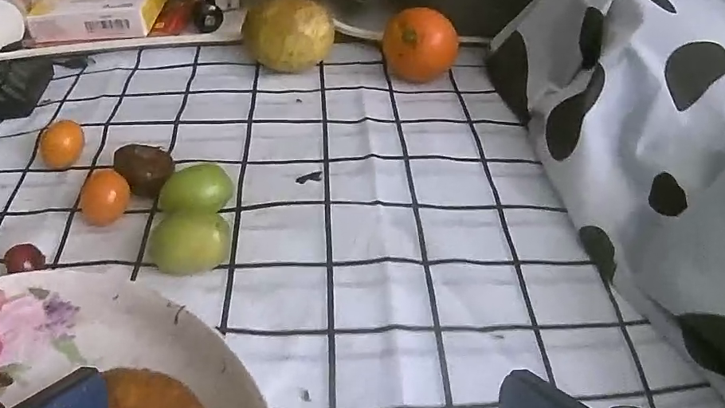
Locate the checked tablecloth and estimate the distance from the camera (mm). Answer: (x=393, y=233), 295mm
Estimate depth: the yellow-green fruit at pixel (x=288, y=34). Report lengths in mm. Answer: 385
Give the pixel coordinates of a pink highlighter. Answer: not in frame
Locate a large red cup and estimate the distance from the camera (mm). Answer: no large red cup in view
